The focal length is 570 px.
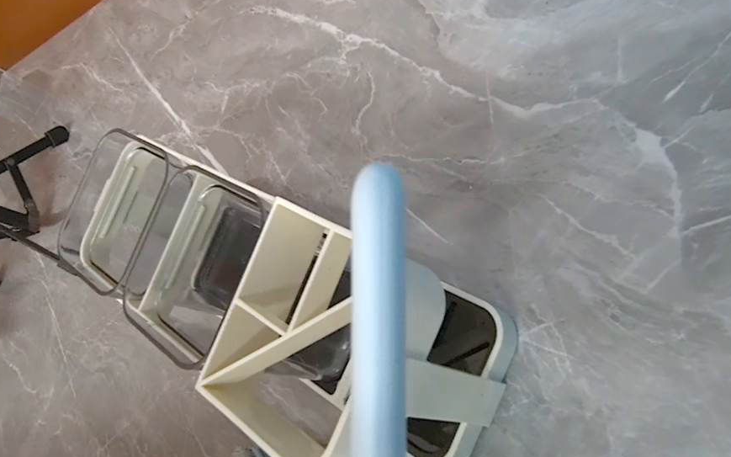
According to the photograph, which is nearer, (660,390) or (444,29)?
(660,390)

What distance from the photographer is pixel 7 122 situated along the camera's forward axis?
27.67 inches

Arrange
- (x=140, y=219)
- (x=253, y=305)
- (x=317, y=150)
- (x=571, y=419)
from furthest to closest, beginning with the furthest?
(x=317, y=150) → (x=140, y=219) → (x=571, y=419) → (x=253, y=305)

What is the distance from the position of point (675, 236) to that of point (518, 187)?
0.079m

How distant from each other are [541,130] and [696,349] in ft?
0.415

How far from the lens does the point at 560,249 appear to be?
276mm

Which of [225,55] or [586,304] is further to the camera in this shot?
[225,55]

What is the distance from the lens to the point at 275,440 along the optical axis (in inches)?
8.08

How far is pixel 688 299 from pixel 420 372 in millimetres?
125

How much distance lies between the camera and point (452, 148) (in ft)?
1.082

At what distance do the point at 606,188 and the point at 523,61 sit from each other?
87mm

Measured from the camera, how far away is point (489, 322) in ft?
0.870

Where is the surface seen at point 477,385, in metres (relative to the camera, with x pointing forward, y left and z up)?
(0.244, -0.049, -0.065)

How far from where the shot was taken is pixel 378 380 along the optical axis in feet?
0.270

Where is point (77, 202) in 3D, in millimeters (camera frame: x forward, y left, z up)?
(551, 275, 21)

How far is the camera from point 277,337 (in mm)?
221

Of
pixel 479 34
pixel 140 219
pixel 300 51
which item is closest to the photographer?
pixel 140 219

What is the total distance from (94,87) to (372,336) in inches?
23.87

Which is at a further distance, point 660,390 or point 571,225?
point 571,225

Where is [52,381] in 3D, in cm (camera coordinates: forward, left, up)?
(49.3, 27.3, -12.6)

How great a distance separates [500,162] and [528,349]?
0.096 metres

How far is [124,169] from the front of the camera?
0.334m

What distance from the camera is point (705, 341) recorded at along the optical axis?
0.230 m
